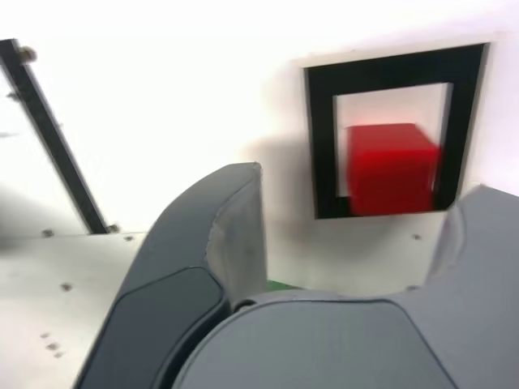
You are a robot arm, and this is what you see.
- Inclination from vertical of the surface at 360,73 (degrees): 89°
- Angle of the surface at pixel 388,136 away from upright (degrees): 3°
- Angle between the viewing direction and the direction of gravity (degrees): 31°
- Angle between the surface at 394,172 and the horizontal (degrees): 2°
